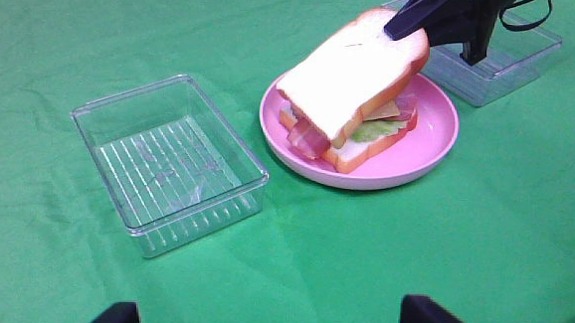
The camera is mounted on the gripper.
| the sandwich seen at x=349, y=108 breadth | 163 millimetres |
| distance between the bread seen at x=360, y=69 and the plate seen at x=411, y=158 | 113 millimetres |
